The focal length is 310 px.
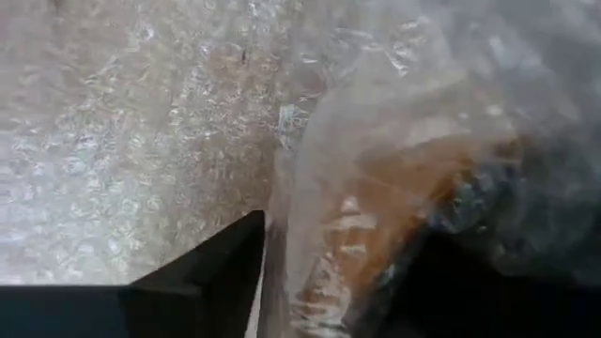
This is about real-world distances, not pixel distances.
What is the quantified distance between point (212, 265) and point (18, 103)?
0.11 m

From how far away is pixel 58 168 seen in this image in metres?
0.12

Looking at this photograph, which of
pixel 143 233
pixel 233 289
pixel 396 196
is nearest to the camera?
pixel 233 289

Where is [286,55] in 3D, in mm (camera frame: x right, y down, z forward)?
(-7, -49, 128)

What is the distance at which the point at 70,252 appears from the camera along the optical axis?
121mm

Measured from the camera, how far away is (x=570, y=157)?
128 mm

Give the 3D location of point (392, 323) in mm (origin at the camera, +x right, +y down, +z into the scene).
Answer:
(23, 40, 79)

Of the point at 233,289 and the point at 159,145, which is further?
the point at 159,145

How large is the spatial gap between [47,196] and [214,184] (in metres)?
0.07

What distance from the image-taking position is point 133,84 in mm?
122

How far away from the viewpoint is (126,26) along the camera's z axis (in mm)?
120

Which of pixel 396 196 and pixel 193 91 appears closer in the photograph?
pixel 396 196

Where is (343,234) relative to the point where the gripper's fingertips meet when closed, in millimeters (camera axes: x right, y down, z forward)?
(2, 0, -18)

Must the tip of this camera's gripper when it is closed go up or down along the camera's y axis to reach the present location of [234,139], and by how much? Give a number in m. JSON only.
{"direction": "up", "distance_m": 0.033}

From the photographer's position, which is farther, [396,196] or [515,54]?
[515,54]

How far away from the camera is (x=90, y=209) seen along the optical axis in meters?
0.12

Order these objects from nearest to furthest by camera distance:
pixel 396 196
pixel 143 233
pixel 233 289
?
pixel 233 289 → pixel 396 196 → pixel 143 233

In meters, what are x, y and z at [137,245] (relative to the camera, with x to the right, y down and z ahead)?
(-0.069, 0.031, 0.125)

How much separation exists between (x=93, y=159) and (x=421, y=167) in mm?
127

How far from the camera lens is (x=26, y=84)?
0.12 meters

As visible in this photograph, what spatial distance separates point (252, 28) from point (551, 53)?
0.13 m

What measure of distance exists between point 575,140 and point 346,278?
4.81 inches

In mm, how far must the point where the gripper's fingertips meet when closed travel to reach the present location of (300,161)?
29

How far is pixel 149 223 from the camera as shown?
0.412 ft

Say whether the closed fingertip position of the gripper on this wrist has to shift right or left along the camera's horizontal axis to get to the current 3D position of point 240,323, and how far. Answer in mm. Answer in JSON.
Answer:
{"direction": "left", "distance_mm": 27}

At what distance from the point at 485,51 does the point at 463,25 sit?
0.047 ft

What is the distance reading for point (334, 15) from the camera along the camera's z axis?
12.9 centimetres
